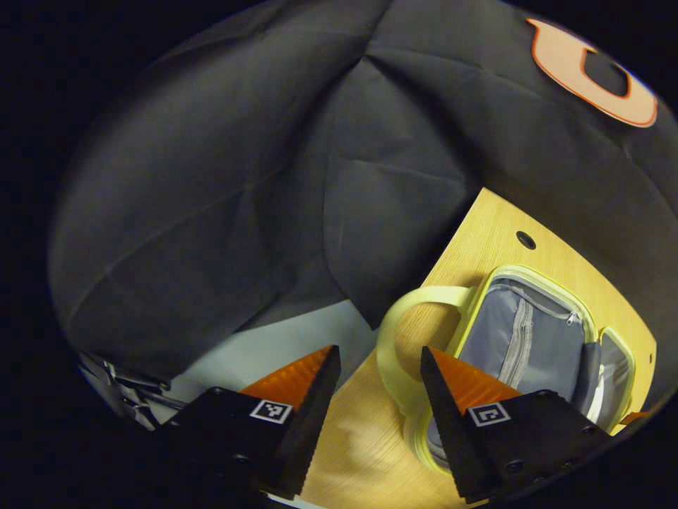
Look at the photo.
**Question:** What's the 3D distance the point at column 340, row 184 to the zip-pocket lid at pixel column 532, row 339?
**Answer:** 23.9in.

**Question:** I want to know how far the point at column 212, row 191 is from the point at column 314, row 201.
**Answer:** 12.4in.

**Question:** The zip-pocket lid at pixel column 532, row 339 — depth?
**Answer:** 7.1in.

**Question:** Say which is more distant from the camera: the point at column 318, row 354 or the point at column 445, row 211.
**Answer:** The point at column 445, row 211.

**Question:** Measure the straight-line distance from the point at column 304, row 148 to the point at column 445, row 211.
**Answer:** 17.7in.

